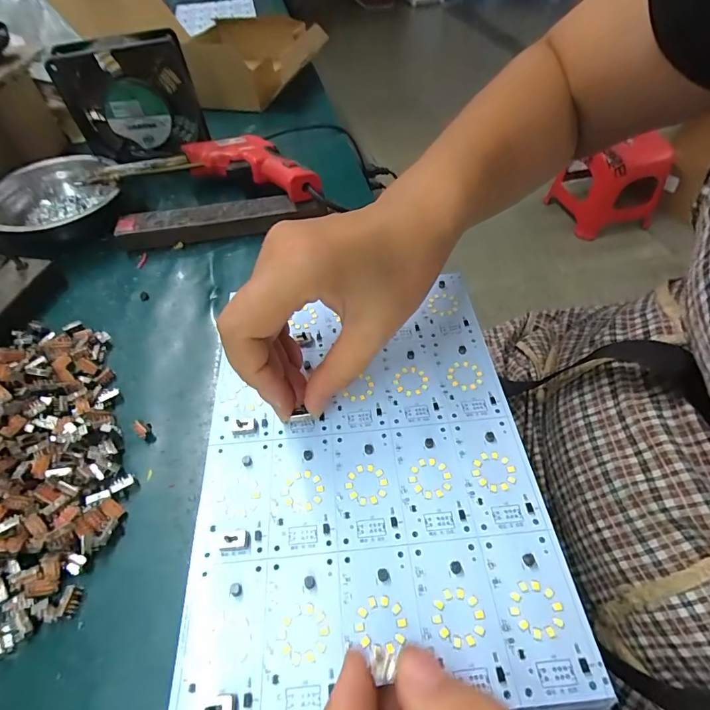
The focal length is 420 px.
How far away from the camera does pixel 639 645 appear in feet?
0.807

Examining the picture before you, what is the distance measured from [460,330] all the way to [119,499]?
0.742 feet

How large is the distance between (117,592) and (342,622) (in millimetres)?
122

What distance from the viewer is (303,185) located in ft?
1.239

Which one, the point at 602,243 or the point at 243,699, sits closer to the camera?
the point at 243,699

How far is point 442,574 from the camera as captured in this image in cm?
18.4

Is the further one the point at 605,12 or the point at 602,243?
the point at 602,243

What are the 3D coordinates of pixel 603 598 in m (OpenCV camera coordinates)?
(0.157, 0.154, 0.268)

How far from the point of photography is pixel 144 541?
23.0 centimetres

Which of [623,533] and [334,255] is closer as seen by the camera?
[334,255]

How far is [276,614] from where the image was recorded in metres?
0.178

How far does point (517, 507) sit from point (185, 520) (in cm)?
17.5

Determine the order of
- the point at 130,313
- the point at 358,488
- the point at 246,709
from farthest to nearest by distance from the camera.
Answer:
the point at 130,313 > the point at 358,488 > the point at 246,709

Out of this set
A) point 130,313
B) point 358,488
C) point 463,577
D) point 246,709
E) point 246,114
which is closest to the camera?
point 246,709

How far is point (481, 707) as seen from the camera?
10.6cm

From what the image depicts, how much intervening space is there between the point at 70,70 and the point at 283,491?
49.2 centimetres

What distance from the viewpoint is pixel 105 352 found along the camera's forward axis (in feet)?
1.020

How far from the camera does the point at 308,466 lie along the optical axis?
21.9 centimetres

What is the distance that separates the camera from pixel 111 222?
1.318ft

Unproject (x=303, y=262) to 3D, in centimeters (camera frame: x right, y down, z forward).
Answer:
(-2.1, -3.8, 17.5)

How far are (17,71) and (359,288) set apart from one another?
493 mm

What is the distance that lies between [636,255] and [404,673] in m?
1.606

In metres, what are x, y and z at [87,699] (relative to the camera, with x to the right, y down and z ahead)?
(-0.118, 0.152, 0.186)
